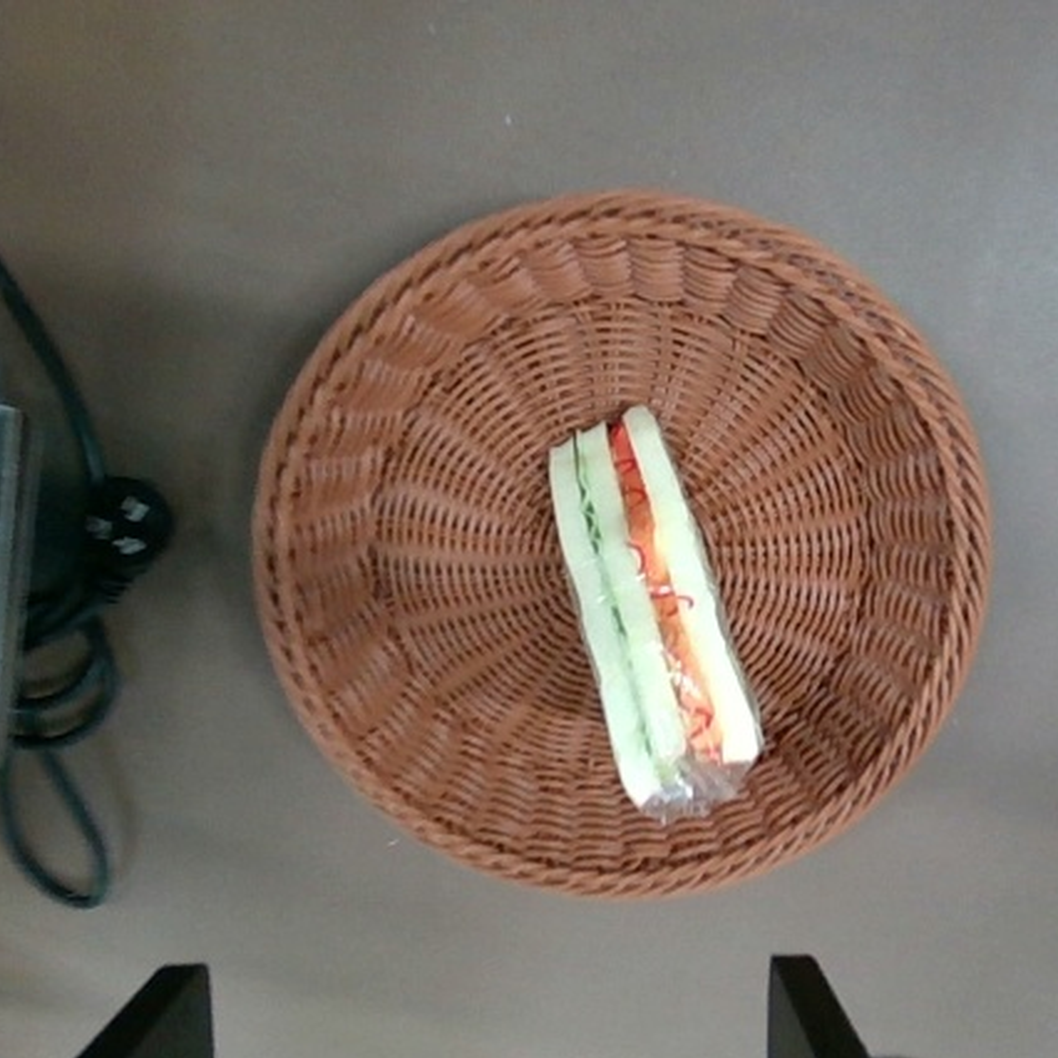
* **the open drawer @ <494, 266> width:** Not in view
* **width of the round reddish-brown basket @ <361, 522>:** 11.3 inches
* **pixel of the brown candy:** Not in the image
